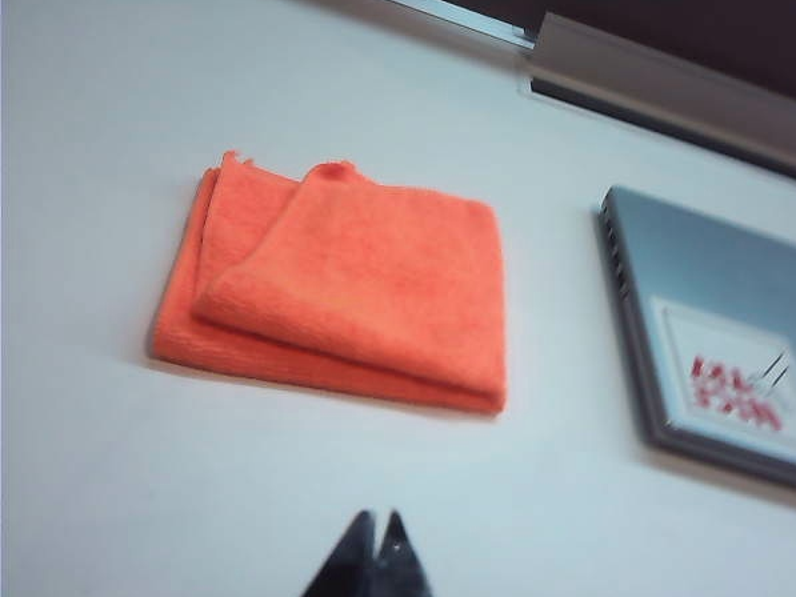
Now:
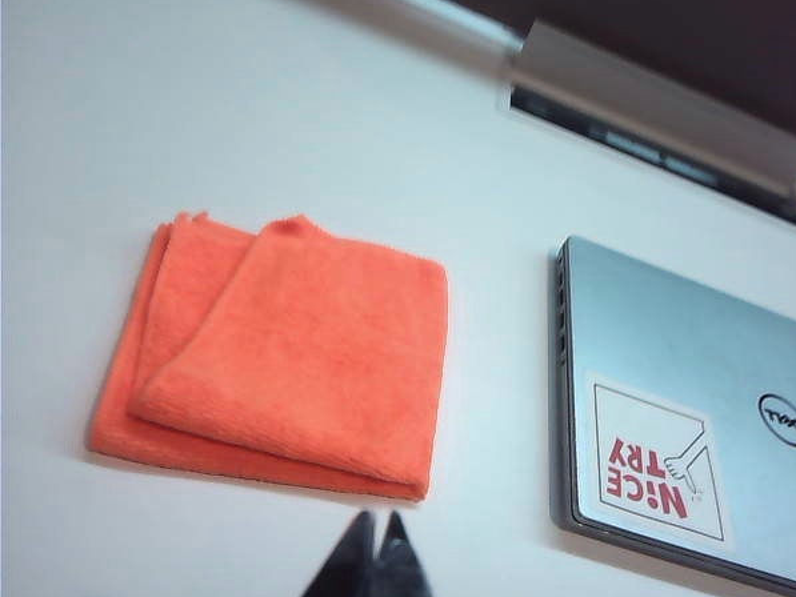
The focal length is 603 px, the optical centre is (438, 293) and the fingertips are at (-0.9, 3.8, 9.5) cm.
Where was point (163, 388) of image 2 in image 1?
[229, 283]
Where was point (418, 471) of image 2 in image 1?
[494, 378]
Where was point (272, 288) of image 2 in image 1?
[324, 220]
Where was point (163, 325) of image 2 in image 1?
[220, 245]
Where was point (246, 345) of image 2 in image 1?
[304, 265]
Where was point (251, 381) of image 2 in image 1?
[314, 295]
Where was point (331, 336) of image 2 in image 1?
[387, 262]
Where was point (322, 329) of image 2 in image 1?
[377, 256]
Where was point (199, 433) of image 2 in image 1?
[266, 334]
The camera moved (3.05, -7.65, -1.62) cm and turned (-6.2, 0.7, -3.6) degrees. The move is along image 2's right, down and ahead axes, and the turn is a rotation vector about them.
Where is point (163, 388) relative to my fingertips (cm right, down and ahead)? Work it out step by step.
Match in image 1: (229, 283)
Lens distortion: small
Corrected for the turn = (229, 283) rotated by (6.2, -0.7, 3.6) degrees = (222, 204)
Shift in y = 204 - 388 = -184 px
Pixels from centre = 204 - 293 = -89 px
Depth = (focal length * move down - pixels from centre * move ahead) / shift = (603 * (-7.65) - (-89) * (-1.62)) / (-184) = (-4612.95 - 144.18) / (-184) = -4757.13 / (-184) = 25.9 cm
Right of the camera ≈ -11.6 cm
Down from the camera ≈ 4.0 cm
Offset = (right, down, depth) - fingertips = (-11.6, 4.0, 25.9) - (-0.9, 3.8, 9.5) = (-10.7, 0.2, 16.4) cm
If I closed now, would that point be between the fingertips? no
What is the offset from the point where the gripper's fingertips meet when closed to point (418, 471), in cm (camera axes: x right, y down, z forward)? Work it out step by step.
Match in image 1: (494, 378)
Lens distortion: small
Corrected for the turn = (494, 378) rotated by (6.2, -0.7, 3.6) degrees = (483, 315)
Shift in y = 315 - 471 = -156 px
Pixels from centre = 315 - 293 = 22 px
Depth = (focal length * move down - pixels from centre * move ahead) / shift = (603 * (-7.65) - 22 * (-1.62)) / (-156) = (-4612.95 - (-35.64)) / (-156) = -4577.31 / (-156) = 29.3 cm
Right of the camera = (x - centre x) * depth / focal length = (418 - 438) * 29.3 / 603 = -1.0 cm
Down from the camera = (y - centre y) * depth / focal length = (471 - 293) * 29.3 / 603 = 8.6 cm
Offset = (right, down, depth) - fingertips = (-1.0, 8.6, 29.3) - (-0.9, 3.8, 9.5) = (-0.1, 4.8, 19.8) cm
If I closed now, would that point be between the fingertips? no
